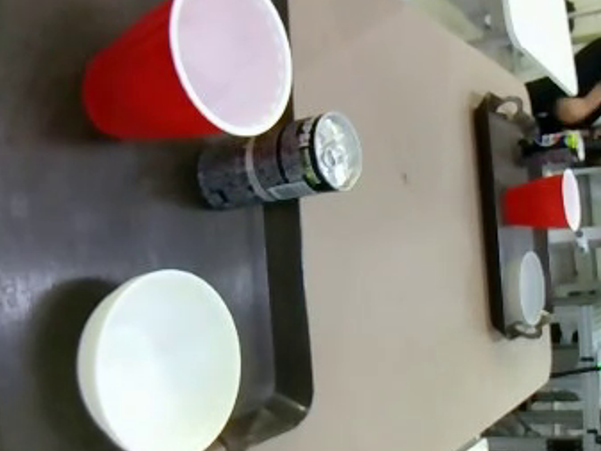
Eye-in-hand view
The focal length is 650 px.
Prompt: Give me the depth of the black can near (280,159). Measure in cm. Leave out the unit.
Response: 45.8

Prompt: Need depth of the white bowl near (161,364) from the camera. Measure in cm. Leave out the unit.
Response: 38.6

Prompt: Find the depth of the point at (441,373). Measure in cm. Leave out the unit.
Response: 84.6

